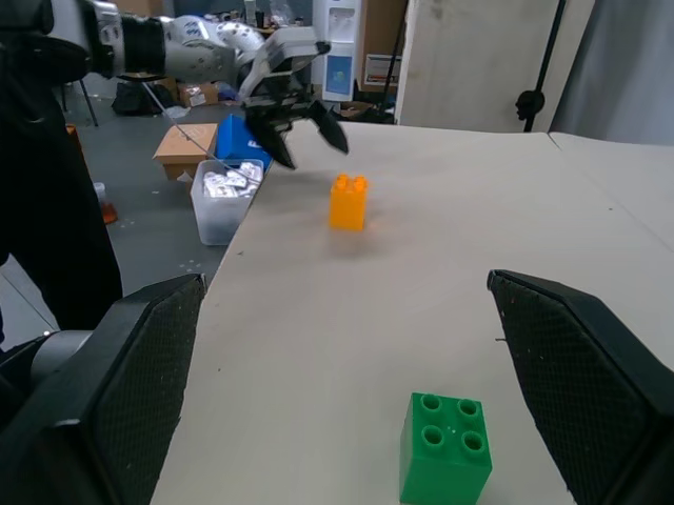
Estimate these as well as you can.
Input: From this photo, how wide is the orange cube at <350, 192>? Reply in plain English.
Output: I'd put it at 3.0 centimeters.
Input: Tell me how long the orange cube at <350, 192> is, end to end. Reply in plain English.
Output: 4.4 centimeters, roughly.
